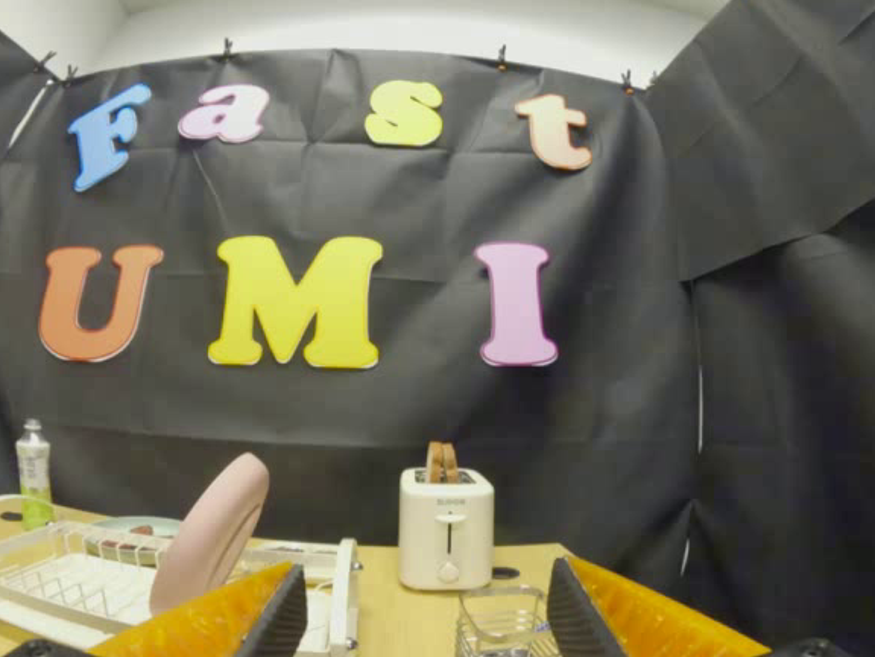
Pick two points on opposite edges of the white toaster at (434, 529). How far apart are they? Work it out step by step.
True size ≈ 12.2 cm
Opposite edges: (398, 529), (492, 529)
Size in the image = 492 - 398 = 94 px
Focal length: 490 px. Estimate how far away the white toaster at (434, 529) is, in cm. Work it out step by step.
Depth = focal length × true size / size in the image = 490 × 12.2 / 94 = 63.6 cm
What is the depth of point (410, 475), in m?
0.717
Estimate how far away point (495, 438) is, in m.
0.964
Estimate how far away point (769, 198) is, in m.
0.716
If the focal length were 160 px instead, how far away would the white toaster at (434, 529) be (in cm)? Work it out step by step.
Depth = focal length × true size / size in the image = 160 × 12.2 / 94 = 20.8 cm
